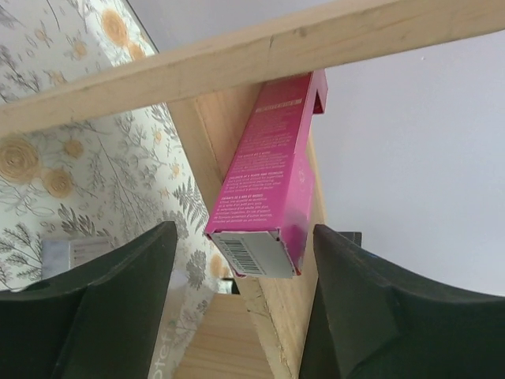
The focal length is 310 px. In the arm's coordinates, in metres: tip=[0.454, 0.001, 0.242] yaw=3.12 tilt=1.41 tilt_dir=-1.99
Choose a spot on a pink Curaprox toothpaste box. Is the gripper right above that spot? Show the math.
Pink Curaprox toothpaste box: pixel (258, 223)
Spot straight below the gripper: (243, 229)
Error right in the picture: about -0.028 m (measured in the arm's xy plane; from this camera angle, the point appears right of the landing spot)
Error up in the picture: about -0.003 m
Picture right, in the arm's axes = (cos(yaw), sin(yaw)) = (cos(3.12), sin(3.12)) = (-1.000, 0.022)
Picture up, in the arm's axes = (-sin(yaw), cos(yaw)) = (-0.022, -1.000)
Move = error right * picture right + error up * picture up = -0.028 * (-1.000, 0.022) + (-0.003) * (-0.022, -1.000) = (0.028, 0.002) m
New position = tip + move = (0.454, 0.001) + (0.028, 0.002) = (0.482, 0.003) m
Distance to move = sqrt(0.028^2 + 0.002^2) = 0.028 m
Lined up (within 0.02 m)? 0.028 >= 0.02, so no
